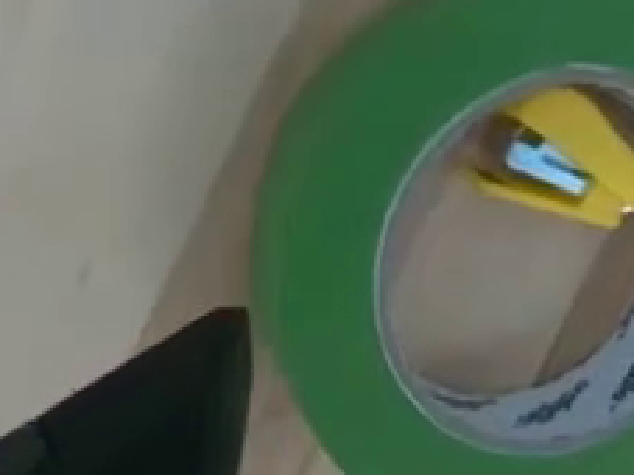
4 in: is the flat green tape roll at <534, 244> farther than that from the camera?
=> Yes
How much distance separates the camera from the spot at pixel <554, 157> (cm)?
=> Roughly 18.2 cm
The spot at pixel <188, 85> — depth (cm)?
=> Roughly 17.5 cm
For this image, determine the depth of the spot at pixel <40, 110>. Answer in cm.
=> Roughly 17.0 cm
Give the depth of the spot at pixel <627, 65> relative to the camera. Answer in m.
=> Roughly 0.172 m
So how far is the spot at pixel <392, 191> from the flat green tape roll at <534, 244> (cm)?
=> Roughly 5.2 cm
